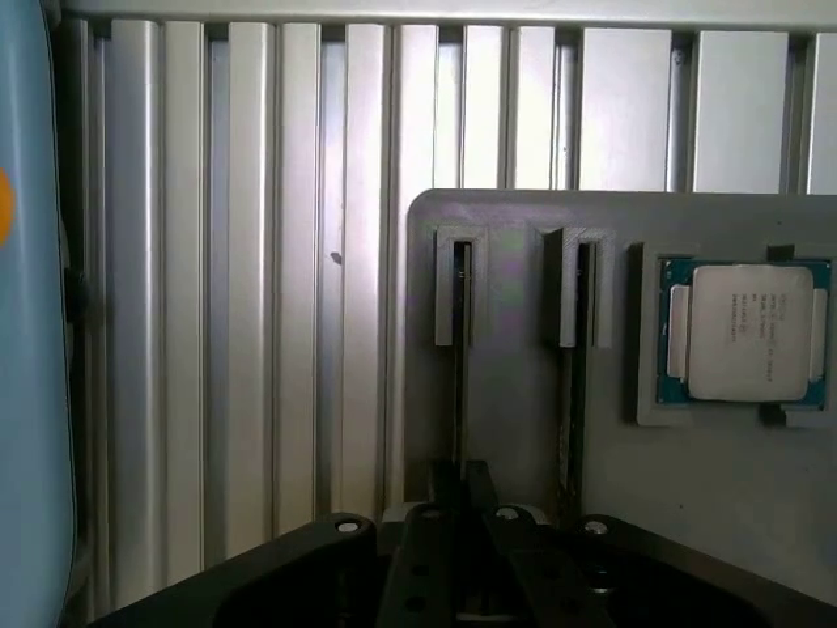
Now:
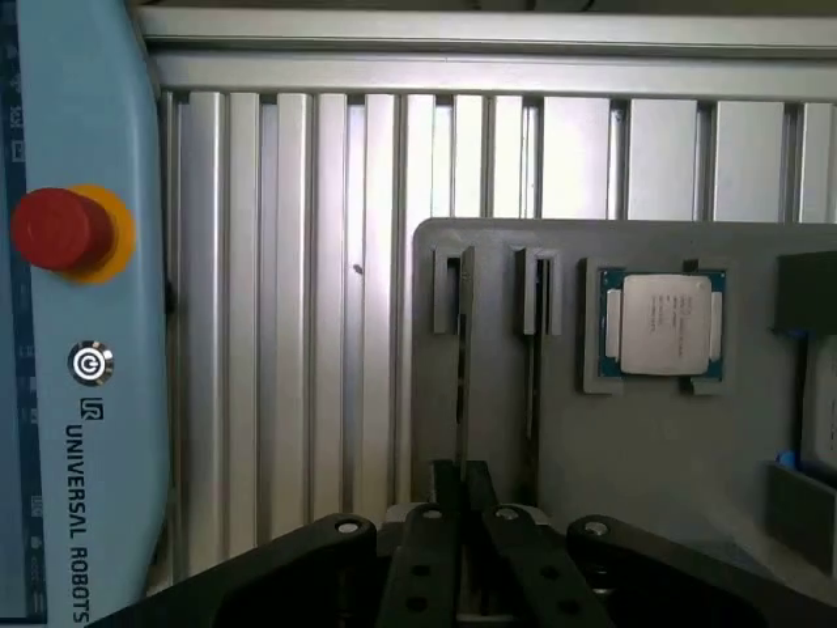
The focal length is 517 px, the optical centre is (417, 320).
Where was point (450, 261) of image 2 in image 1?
[457, 246]
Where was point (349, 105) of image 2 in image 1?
[325, 40]
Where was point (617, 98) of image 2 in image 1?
[682, 31]
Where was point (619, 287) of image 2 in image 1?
[687, 282]
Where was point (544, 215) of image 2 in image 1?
[583, 186]
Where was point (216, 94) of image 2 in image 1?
[147, 24]
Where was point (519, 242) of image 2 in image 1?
[550, 222]
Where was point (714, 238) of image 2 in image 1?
[814, 217]
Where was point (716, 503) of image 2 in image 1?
[808, 568]
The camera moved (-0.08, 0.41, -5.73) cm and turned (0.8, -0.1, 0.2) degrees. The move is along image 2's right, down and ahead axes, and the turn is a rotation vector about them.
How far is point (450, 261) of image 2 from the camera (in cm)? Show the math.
Match in image 1: (457, 246)
Lens distortion: small
Corrected for the turn = (457, 246) rotated by (-0.8, 0.1, -0.2) degrees = (458, 253)
Shift in x = 458 - 450 = 8 px, too small to triangulate
Depth ≈ 21.9 cm
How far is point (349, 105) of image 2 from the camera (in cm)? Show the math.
Match in image 1: (325, 40)
Lens distortion: small
Corrected for the turn = (325, 40) rotated by (-0.8, 0.1, -0.2) degrees = (326, 50)
Shift in y = 50 - 105 = -55 px
Pixels from centre = 50 - 320 = -270 px
Depth = (focal length * move down - pixels from centre * move ahead) / shift = (517 * 0.41 - (-270) * (-5.73)) / (-55) = (211.97 - 1547.1) / (-55) = -1335.13 / (-55) = 24.3 cm
